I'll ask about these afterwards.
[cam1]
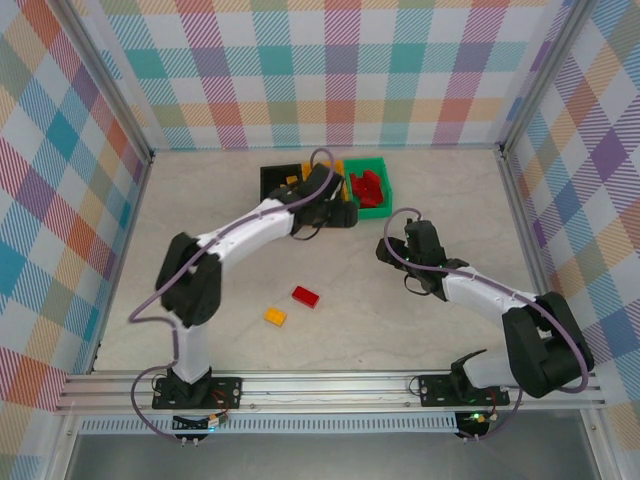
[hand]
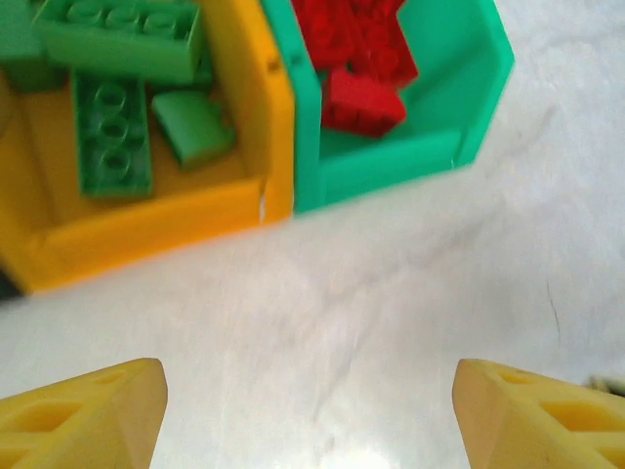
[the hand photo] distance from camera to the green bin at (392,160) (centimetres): 20
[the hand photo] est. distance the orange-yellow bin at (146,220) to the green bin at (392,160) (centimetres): 12
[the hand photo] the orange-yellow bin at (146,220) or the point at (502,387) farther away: orange-yellow bin at (146,220)
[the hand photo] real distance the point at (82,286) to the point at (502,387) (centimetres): 19
